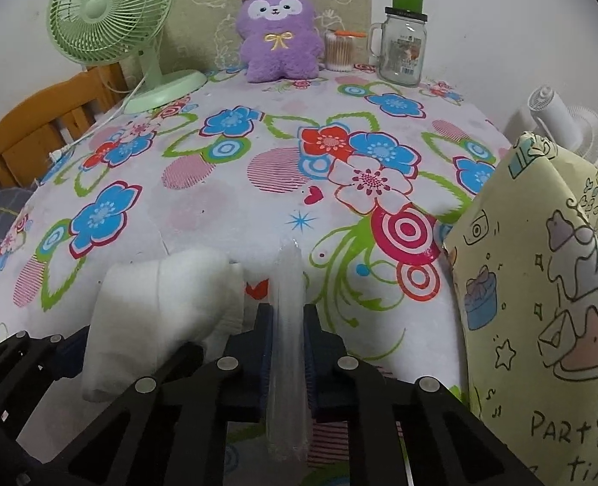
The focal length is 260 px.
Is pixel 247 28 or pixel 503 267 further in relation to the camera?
pixel 247 28

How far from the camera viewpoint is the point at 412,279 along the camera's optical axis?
0.151 metres

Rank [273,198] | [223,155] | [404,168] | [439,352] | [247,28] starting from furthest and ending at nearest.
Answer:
[247,28] > [223,155] > [404,168] > [273,198] > [439,352]

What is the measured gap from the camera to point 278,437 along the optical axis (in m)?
0.085

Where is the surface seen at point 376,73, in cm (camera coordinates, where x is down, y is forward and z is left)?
(-31.9, 41.1, -15.1)

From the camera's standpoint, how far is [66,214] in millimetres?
203

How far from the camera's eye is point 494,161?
23.7 cm

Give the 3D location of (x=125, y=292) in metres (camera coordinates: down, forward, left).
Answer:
(0.023, 0.102, 0.080)

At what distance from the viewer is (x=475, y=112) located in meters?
0.326

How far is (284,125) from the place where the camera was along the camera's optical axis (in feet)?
0.882

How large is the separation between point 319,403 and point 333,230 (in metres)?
0.124

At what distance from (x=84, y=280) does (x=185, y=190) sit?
11.5cm

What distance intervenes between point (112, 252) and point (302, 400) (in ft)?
0.577

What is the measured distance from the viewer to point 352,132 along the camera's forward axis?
0.258 meters

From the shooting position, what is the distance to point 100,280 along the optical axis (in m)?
0.154

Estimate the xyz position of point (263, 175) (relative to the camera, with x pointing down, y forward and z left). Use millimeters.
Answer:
(-56, 214, 29)

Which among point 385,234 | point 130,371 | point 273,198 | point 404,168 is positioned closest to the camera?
point 130,371

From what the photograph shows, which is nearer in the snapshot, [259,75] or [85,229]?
[85,229]

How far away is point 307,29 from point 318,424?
1.627 ft

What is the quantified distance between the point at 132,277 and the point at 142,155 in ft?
0.699

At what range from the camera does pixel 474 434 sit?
42 mm

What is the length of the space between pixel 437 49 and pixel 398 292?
1.942ft

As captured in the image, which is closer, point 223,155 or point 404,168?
point 404,168
